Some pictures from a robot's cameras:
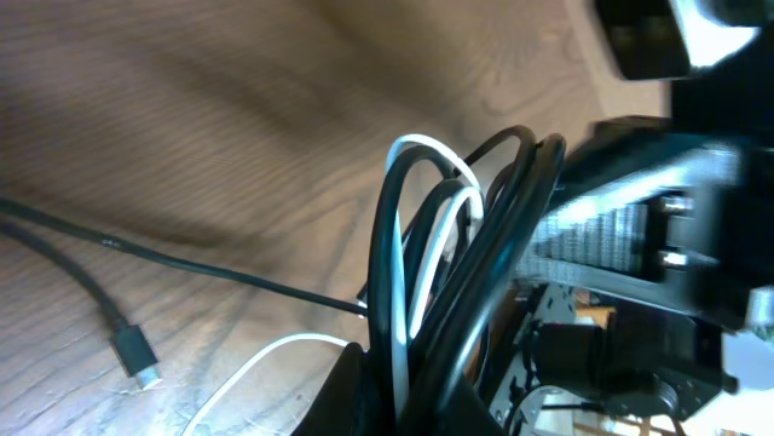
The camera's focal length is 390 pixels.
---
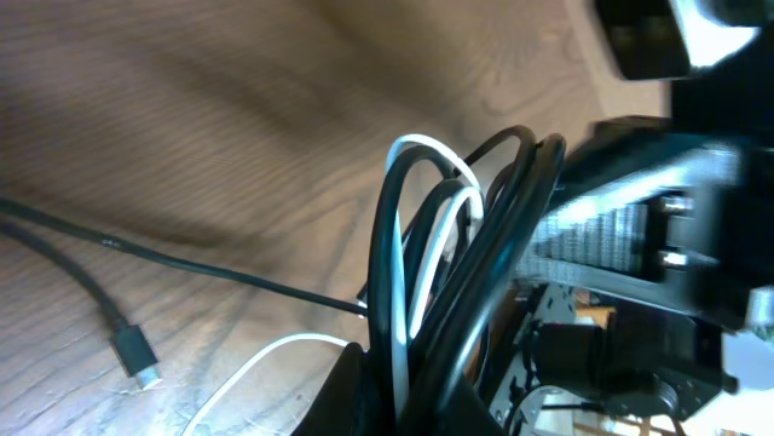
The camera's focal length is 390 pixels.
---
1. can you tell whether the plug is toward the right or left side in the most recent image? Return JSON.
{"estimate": "left"}
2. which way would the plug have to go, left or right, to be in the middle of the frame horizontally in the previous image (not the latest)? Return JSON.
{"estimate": "right"}
